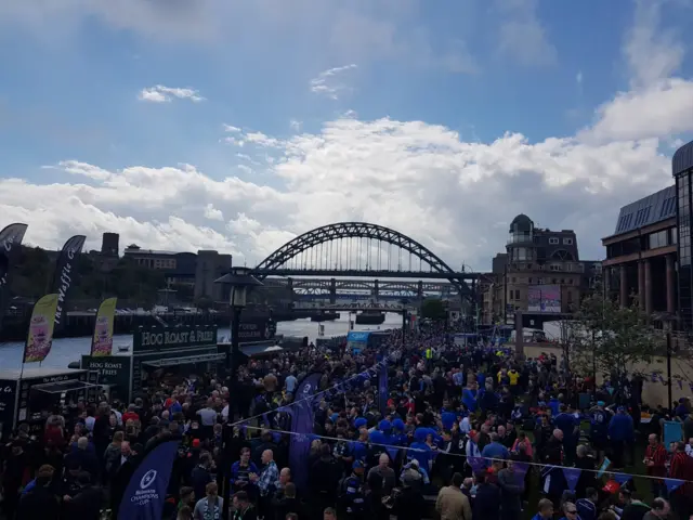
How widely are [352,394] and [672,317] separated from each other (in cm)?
3484

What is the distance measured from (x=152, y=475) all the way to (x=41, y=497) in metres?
1.40

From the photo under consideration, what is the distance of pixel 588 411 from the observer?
1480cm

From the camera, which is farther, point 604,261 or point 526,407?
point 604,261

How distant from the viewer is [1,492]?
29.2 feet

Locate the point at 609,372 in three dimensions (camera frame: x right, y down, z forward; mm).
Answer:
(9328, 3981, 20188)

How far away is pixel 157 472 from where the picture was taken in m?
6.56

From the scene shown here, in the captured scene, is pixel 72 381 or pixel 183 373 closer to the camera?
pixel 72 381

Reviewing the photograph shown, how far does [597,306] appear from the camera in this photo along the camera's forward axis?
20766 millimetres

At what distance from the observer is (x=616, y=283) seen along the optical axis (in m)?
64.7

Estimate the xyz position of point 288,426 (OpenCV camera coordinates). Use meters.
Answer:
(-1.15, 3.30, 11.30)

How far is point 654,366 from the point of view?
2097 cm

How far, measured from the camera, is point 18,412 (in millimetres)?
12672

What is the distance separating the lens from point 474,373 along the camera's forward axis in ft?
67.4

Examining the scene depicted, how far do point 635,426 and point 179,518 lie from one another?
38.6 feet

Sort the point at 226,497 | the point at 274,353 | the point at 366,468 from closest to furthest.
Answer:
the point at 226,497, the point at 366,468, the point at 274,353

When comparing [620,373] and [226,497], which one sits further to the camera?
[620,373]

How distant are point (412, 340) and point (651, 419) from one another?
2389cm

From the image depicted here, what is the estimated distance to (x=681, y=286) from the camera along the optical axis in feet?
135

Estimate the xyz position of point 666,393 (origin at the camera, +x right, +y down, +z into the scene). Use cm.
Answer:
(1013, 424, 1800)

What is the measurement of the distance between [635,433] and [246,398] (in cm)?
924

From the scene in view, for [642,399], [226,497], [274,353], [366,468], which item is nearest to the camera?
[226,497]

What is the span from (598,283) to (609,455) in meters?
15.8
